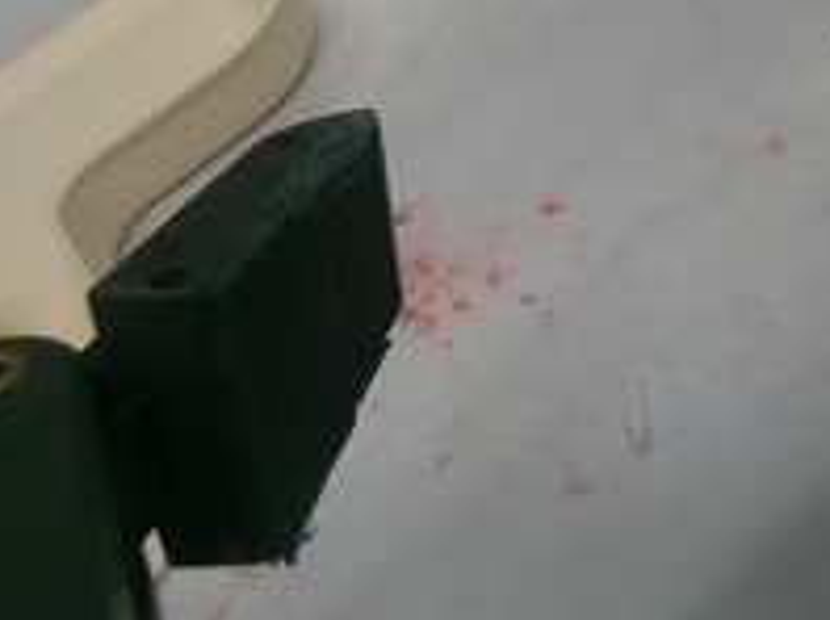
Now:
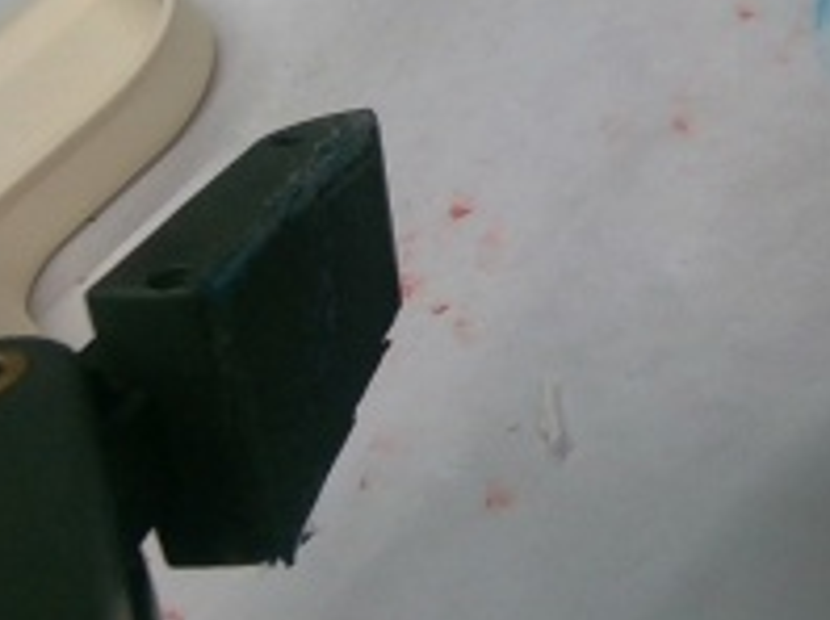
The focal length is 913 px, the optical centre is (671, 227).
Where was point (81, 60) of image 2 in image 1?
[182, 30]
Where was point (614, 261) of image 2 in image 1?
[703, 269]
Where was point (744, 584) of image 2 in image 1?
[822, 591]
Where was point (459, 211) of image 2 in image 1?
[550, 207]
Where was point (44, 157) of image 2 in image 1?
[151, 116]
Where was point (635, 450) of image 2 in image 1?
[717, 452]
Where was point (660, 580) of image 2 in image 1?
[737, 580]
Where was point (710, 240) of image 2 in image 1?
[801, 258]
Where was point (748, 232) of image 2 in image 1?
out of view
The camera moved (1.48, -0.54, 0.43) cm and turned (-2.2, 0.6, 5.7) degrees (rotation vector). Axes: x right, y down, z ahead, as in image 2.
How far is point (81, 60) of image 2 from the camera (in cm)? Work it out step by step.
Same point in image 1: (182, 30)
Lens distortion: small
Corrected for the turn = (182, 30) rotated by (2.2, -0.6, -5.7) degrees = (146, 43)
Shift in x = 146 − 81 = 65 px
Pixels from centre = 146 − 671 = -525 px
Depth = (focal length × move right − pixels from centre × move ahead) ÷ shift = (913 × 1.48 − (-525) × 0.43) ÷ 65 = (1351.24 − (-225.75)) ÷ 65 = 1576.99 ÷ 65 = 24.3 cm
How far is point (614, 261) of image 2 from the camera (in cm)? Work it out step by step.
Same point in image 1: (703, 269)
Lens distortion: small
Corrected for the turn = (703, 269) rotated by (2.2, -0.6, -5.7) degrees = (696, 231)
Shift in x = 696 − 614 = 82 px
Pixels from centre = 696 − 671 = 25 px
Depth = (focal length × move right − pixels from centre × move ahead) ÷ shift = (913 × 1.48 − 25 × 0.43) ÷ 82 = (1351.24 − 10.75) ÷ 82 = 1340.49 ÷ 82 = 16.3 cm
